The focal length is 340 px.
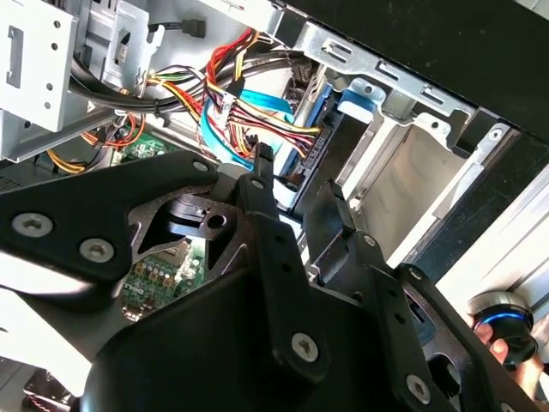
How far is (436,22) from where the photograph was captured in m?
0.127

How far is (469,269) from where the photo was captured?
37.8 cm

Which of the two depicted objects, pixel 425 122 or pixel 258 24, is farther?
pixel 425 122

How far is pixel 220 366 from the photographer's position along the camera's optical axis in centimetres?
6.2

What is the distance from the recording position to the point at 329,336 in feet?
0.257

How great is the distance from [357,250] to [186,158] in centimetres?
6.4

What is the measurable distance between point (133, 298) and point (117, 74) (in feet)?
0.930

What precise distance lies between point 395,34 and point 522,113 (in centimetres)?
6.2

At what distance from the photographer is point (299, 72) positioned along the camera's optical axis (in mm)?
262

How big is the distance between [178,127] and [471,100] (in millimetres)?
263

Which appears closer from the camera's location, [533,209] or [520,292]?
[533,209]

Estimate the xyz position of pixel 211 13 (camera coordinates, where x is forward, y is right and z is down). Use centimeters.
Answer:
(28.7, -5.3, -16.3)

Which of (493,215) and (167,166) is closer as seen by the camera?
(167,166)

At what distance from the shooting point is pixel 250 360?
6.5 cm

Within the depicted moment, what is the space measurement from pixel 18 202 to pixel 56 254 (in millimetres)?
15

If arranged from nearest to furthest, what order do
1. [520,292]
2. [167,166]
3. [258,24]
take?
[167,166], [258,24], [520,292]

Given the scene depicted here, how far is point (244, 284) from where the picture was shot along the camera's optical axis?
0.081m

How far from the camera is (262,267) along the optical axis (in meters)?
0.079

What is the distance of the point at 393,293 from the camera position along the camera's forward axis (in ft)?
0.315

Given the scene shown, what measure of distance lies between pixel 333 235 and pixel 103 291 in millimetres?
83

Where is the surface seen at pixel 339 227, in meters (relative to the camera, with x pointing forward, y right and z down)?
(0.127, 0.025, 0.008)

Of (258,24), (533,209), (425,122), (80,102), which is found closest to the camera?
(258,24)

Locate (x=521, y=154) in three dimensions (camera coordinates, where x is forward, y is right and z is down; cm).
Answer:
(14.5, 10.7, -2.2)
